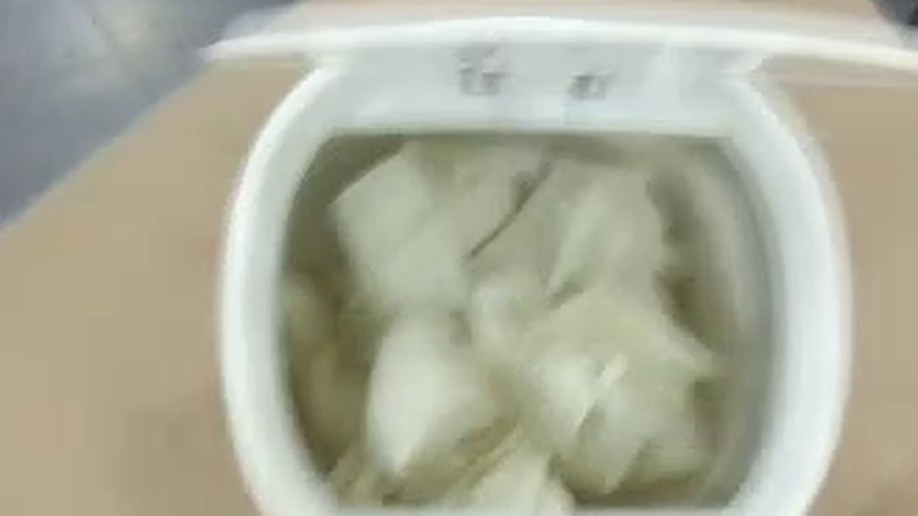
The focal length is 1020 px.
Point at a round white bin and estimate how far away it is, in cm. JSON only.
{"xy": [665, 87], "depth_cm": 20.6}
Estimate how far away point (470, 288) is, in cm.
25.3
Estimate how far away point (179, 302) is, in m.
0.337
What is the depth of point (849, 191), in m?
0.344
